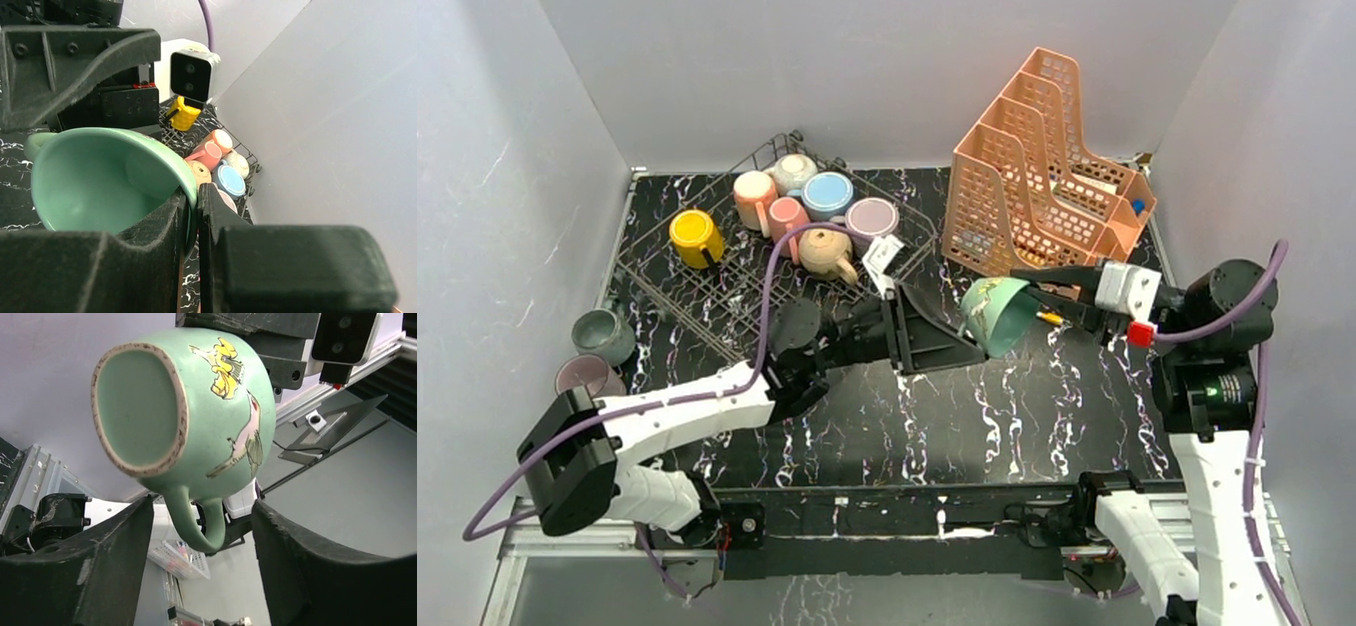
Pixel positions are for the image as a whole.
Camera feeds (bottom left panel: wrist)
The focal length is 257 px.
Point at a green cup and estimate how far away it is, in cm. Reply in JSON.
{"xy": [196, 437], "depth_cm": 9.2}
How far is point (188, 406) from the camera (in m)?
0.09
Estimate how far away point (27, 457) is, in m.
0.56
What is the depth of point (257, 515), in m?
0.13
